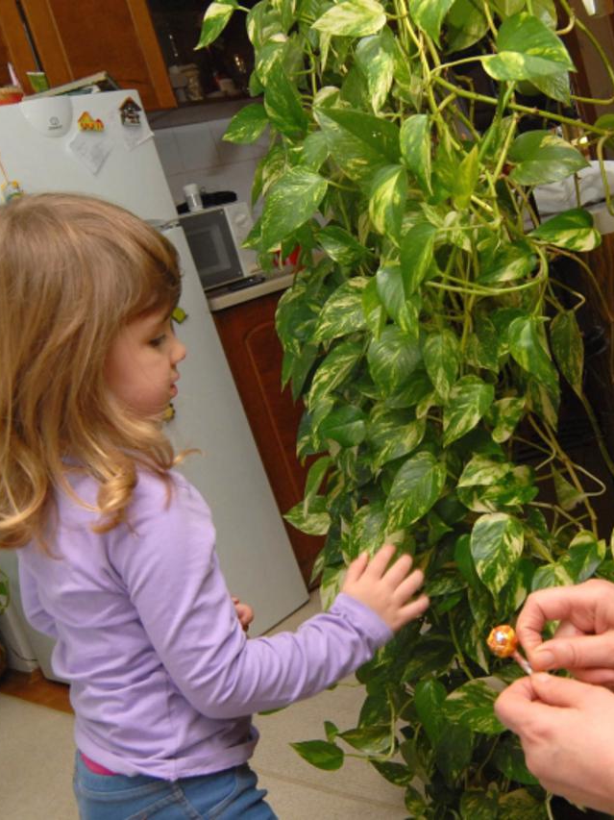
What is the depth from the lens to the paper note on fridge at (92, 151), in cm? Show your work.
Edges: (75, 134), (105, 164)
Actual size across the line of sight ~ 11.2 cm
Size in pixels = sqrt((105 - 75)**2 + (164 - 134)**2) = 42 px
Focal length ~ 1000 px
Distance = focal length * actual size / size in pixels = 1000 * 11.2 / 42 = 266.7 cm
